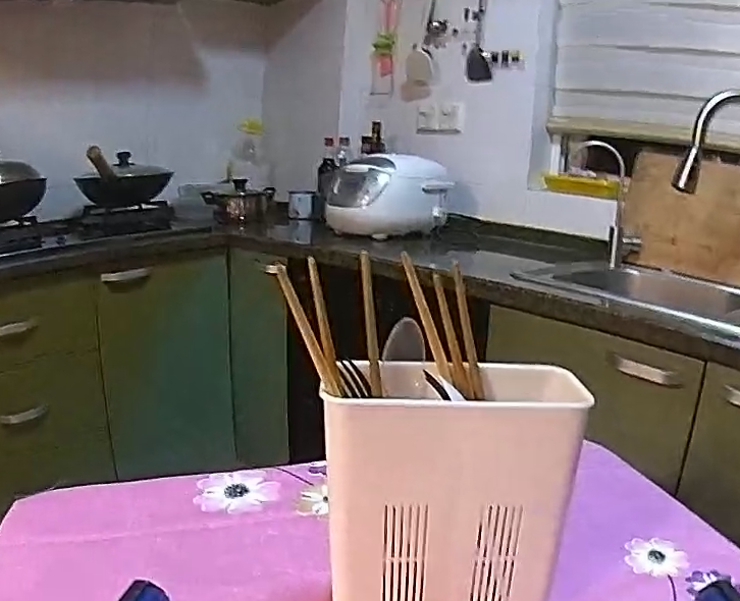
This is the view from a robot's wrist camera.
Q: What's the depth of the spot at pixel (630, 103) in this frame?
A: 1.49 m
Q: Can you tell how far the spot at pixel (1, 322) is from the camera?
A: 1.31 m
Q: I need to know which is nearer the camera, the spot at pixel (726, 50) or the spot at pixel (543, 95).
A: The spot at pixel (726, 50)
Q: How much distance separates the camera from the spot at pixel (708, 202)?
A: 1.29 m
Q: Measure the spot at pixel (80, 58) to the spot at pixel (630, 103), straight line.
A: 1.67 m
Q: Guess how far the spot at pixel (244, 346) is from the lens.
A: 1.75 m
